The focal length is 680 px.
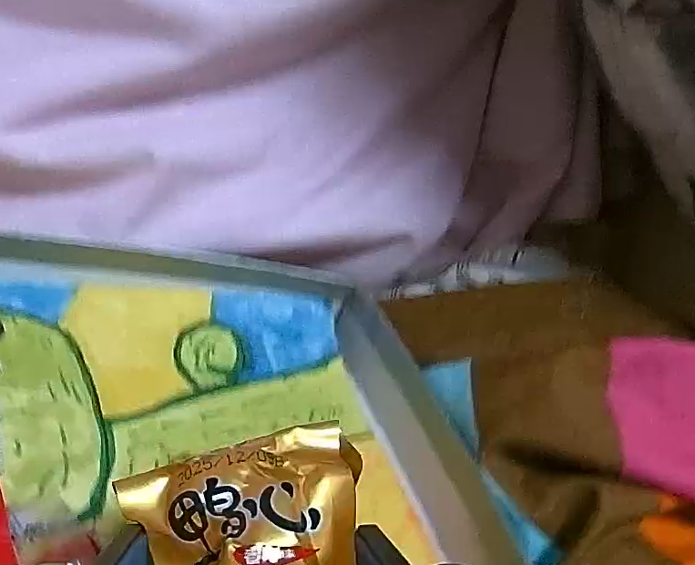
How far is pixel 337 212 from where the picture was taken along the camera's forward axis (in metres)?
0.377

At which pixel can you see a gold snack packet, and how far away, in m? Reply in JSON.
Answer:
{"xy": [252, 532], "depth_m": 0.146}

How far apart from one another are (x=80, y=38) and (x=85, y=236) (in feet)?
0.309

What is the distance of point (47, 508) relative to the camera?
20.6 cm

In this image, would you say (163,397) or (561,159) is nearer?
(163,397)

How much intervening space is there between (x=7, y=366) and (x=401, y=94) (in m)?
0.284

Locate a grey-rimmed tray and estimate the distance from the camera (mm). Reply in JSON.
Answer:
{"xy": [6, 246], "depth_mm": 280}

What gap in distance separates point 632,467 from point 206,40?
274 mm

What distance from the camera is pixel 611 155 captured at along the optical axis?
0.487 m

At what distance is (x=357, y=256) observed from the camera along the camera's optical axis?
1.270 feet

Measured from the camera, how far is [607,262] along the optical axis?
468 millimetres

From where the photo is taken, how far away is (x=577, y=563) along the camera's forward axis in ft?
0.817

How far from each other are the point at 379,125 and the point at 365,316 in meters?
0.129

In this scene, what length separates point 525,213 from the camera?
0.455 metres

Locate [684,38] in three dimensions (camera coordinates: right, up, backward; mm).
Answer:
(187, 138, -326)

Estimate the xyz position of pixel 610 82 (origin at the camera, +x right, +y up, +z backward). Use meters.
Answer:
(0.171, 0.131, -0.404)

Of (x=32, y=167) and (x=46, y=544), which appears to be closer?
(x=46, y=544)

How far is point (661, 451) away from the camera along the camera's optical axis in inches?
10.76

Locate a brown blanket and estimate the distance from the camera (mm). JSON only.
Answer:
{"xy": [679, 424], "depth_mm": 283}

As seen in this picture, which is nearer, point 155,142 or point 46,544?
point 46,544
